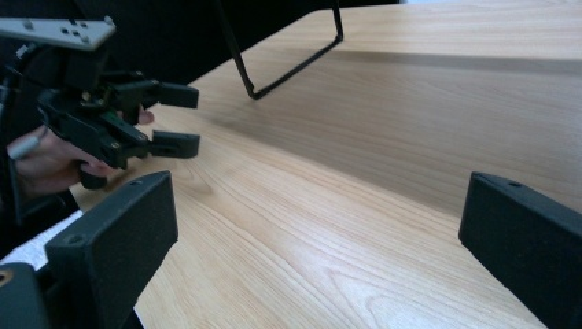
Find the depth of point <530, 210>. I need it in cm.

6.8 cm

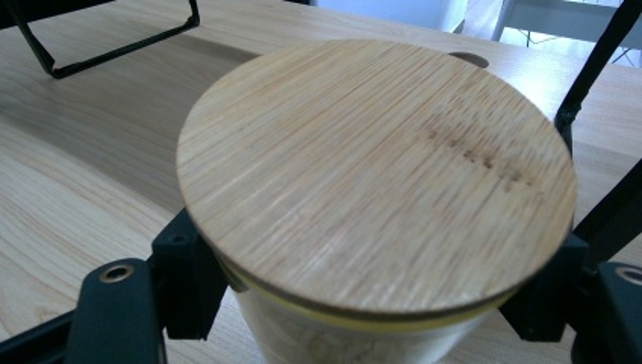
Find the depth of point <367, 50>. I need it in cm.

6.9 cm

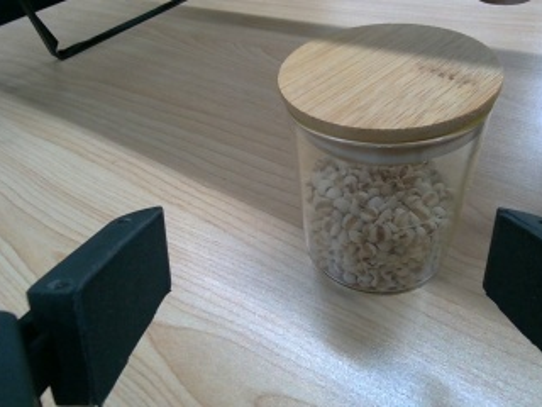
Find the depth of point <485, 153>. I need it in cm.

19.4 cm

